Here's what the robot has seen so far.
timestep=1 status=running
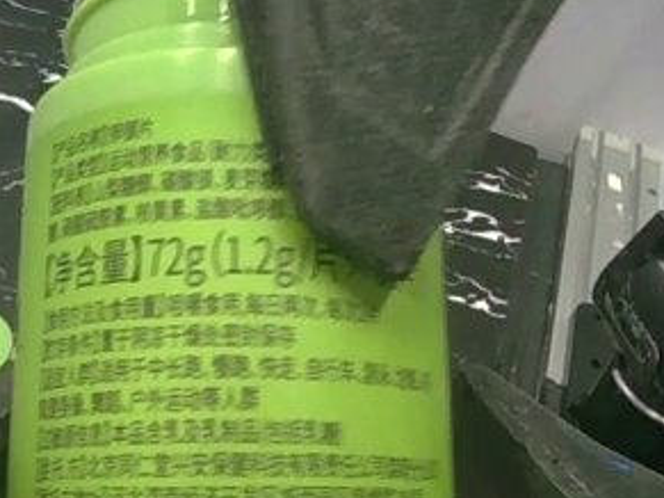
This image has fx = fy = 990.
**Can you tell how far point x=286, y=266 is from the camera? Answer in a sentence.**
Point x=286, y=266 lies at roughly 95 mm from the camera.

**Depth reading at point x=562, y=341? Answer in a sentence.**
In camera coordinates, point x=562, y=341 has a depth of 601 mm.

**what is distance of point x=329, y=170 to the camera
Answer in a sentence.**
The photo places point x=329, y=170 at a depth of 92 mm.

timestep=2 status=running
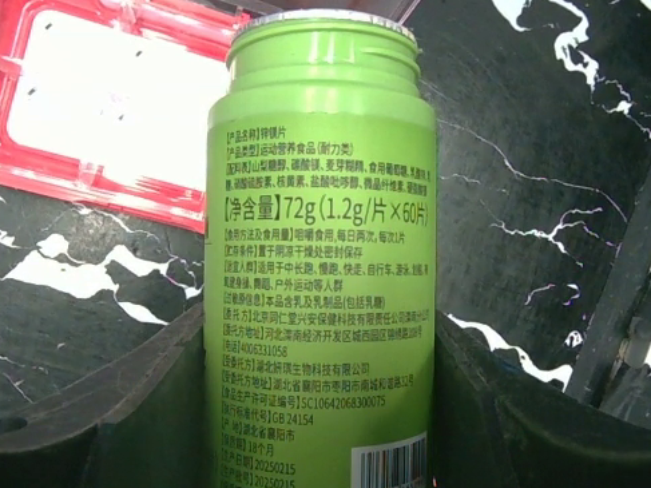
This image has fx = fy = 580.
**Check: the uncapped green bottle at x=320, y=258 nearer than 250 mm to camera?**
yep

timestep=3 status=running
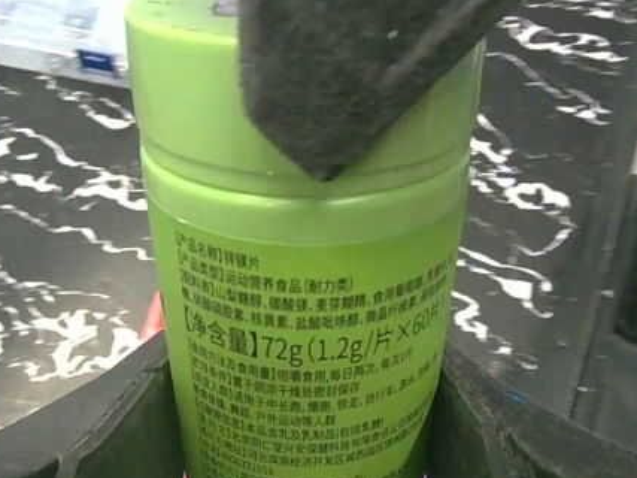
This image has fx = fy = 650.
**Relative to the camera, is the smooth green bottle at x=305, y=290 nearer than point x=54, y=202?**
yep

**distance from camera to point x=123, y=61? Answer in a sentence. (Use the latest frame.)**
Point x=123, y=61 lies at roughly 462 mm from the camera.

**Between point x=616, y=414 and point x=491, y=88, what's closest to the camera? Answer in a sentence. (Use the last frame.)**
The nearer to the camera, of point x=616, y=414 and point x=491, y=88, is point x=616, y=414.

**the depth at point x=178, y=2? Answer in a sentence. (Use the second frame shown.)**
The range from the camera to point x=178, y=2 is 174 mm.

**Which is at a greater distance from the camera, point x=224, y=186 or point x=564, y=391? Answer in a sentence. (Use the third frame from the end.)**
When point x=224, y=186 and point x=564, y=391 are compared by camera distance, the farther is point x=564, y=391.

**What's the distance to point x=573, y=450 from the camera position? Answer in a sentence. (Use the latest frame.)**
The depth of point x=573, y=450 is 79 mm.

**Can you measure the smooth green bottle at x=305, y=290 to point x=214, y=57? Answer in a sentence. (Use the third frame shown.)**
The direct distance between the smooth green bottle at x=305, y=290 and point x=214, y=57 works out to 32 mm.

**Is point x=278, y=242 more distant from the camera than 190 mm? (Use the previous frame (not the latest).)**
nope

